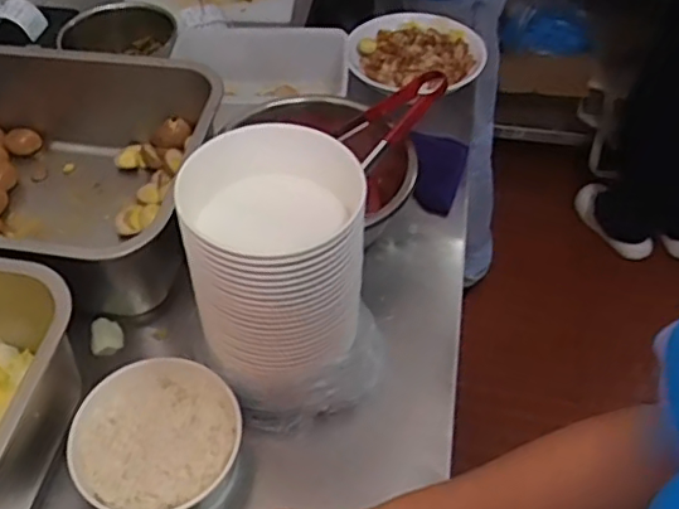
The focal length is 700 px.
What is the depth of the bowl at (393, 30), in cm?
108.4
